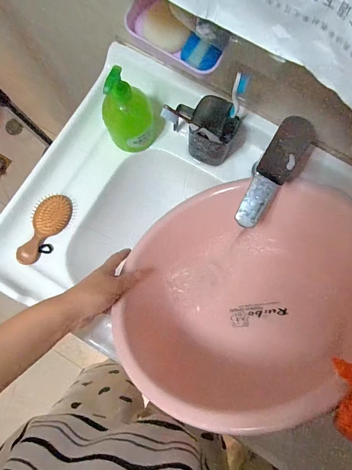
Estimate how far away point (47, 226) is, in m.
0.513
